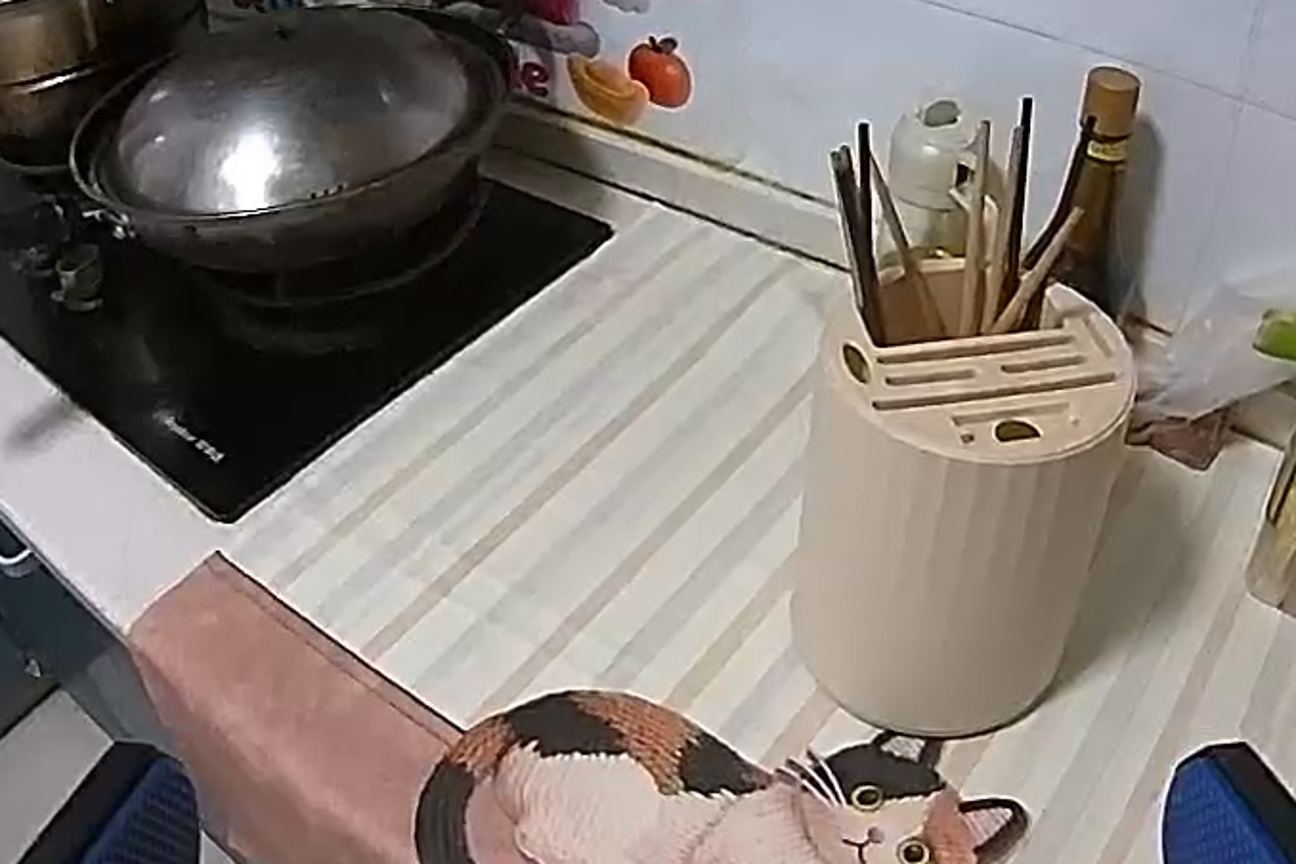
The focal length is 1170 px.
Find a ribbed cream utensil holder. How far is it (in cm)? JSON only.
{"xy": [956, 467], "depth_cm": 45.8}
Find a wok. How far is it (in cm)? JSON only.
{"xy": [299, 140], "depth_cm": 75.8}
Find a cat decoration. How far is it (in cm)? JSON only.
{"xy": [627, 796], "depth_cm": 56.0}
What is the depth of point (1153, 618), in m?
0.63
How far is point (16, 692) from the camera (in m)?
1.41
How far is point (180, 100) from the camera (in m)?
0.76
